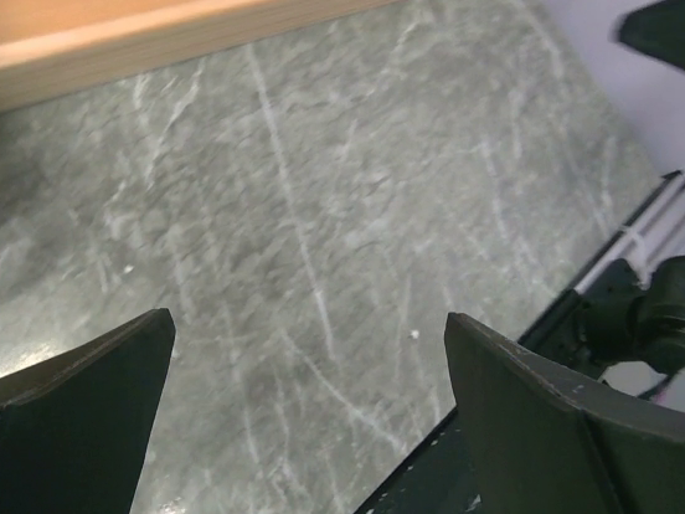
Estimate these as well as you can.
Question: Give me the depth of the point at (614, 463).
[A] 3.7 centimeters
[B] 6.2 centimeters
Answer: B

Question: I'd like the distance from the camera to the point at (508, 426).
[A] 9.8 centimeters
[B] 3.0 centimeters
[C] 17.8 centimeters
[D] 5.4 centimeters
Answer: A

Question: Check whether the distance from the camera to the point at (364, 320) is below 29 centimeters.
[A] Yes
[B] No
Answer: B

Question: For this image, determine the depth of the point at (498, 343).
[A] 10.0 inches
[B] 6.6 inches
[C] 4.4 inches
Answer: C

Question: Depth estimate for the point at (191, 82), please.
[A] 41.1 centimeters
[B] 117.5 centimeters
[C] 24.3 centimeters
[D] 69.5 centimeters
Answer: A

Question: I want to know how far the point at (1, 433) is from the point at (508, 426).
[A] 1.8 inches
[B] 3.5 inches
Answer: B

